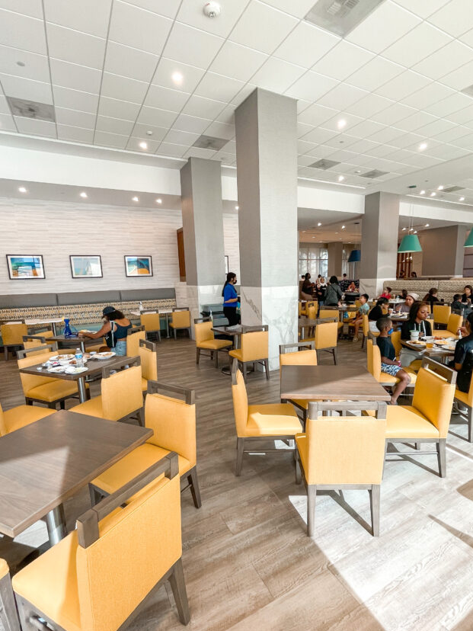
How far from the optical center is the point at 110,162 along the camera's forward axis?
704cm

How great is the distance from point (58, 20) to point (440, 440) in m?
5.12

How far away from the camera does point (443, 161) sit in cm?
738

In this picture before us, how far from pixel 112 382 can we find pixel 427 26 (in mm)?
4707

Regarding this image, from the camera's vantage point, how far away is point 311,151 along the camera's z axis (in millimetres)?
6671

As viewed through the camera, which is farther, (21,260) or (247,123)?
(21,260)

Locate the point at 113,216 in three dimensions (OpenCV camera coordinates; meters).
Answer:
(-3.33, -2.66, 8.83)

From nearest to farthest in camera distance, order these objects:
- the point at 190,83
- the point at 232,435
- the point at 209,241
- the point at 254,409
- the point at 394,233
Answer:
the point at 254,409, the point at 232,435, the point at 190,83, the point at 209,241, the point at 394,233

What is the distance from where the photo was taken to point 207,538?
184 cm

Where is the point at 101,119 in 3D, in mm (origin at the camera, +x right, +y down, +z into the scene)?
(-2111, -3066, 5232)

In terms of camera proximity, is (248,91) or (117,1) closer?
(117,1)

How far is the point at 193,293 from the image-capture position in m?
7.45

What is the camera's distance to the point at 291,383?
2371mm

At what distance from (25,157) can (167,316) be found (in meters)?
4.30

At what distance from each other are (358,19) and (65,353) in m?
4.70

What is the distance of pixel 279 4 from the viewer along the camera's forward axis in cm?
311

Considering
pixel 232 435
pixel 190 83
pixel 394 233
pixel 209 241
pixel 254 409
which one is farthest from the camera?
pixel 394 233

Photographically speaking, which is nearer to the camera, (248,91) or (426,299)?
(248,91)

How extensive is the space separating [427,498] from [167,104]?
5686 millimetres

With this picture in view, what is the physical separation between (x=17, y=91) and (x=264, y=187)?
11.5ft

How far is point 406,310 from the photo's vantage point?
732 centimetres

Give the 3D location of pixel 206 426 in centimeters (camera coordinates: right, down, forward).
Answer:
(-32, 121, 327)

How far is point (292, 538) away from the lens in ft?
5.89
